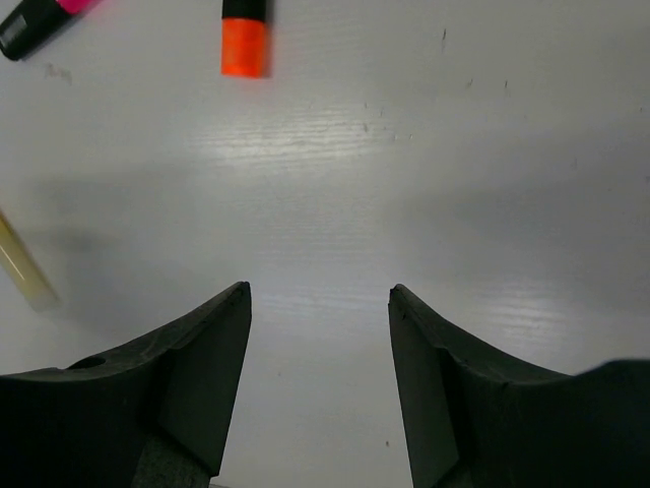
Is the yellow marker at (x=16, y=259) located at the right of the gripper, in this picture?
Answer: Nope.
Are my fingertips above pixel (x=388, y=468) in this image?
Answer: Yep.
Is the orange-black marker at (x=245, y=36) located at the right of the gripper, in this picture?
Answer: Nope.
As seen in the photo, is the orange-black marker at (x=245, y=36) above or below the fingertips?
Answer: Above.
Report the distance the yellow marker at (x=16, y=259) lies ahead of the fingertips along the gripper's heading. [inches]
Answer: 5.4 inches.
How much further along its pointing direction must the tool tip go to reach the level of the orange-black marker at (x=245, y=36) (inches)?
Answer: 6.6 inches.
